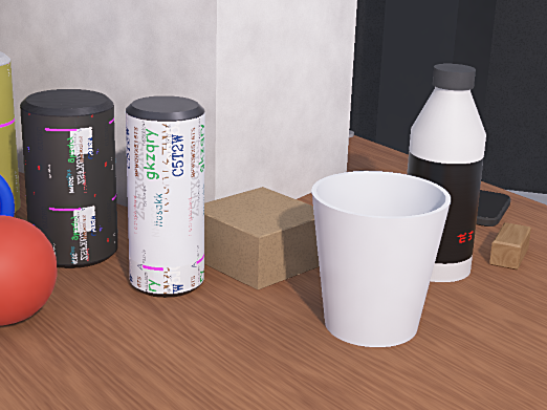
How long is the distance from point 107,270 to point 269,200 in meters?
0.13

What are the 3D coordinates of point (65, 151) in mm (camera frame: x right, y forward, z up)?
(-147, 678, 38)

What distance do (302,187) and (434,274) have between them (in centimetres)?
20.2

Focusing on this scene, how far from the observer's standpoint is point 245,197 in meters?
0.75

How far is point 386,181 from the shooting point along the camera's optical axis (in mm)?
648

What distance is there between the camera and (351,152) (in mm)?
1010

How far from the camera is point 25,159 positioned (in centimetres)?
69.6

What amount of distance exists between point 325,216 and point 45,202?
0.731 ft

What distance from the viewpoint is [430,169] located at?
68.2cm

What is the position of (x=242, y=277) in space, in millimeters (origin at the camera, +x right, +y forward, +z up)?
(-23, 696, -53)

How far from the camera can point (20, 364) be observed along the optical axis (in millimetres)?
582

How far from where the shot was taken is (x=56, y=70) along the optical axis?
846mm

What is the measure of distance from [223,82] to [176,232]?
0.492 feet

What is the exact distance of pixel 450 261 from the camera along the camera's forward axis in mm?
704

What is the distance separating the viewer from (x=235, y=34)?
743 millimetres

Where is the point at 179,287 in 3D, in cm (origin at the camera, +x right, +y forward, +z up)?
(-6.6, 66.8, -5.8)
